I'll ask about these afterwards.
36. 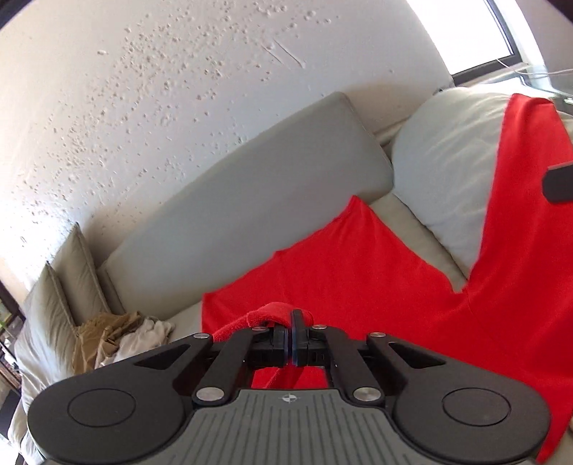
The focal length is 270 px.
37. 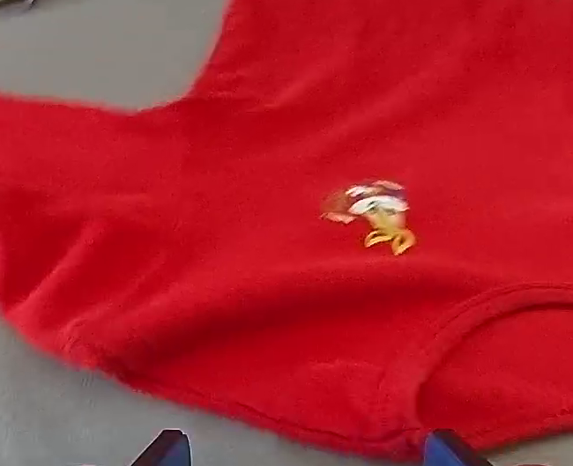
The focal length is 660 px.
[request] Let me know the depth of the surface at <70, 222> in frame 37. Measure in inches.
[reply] 9.4
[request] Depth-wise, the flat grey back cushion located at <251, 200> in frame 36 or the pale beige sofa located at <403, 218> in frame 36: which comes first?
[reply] pale beige sofa
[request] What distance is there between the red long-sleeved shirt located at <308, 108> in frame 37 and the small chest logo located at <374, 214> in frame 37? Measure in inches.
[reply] 4.3
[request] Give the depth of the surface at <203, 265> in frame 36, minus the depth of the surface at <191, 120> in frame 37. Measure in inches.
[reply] 12.5
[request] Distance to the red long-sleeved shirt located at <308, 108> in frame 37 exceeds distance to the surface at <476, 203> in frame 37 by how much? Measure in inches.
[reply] 2.7
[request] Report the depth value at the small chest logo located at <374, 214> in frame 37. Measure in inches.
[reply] 11.0
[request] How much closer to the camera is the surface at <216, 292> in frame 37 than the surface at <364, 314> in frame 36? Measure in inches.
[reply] 2.6
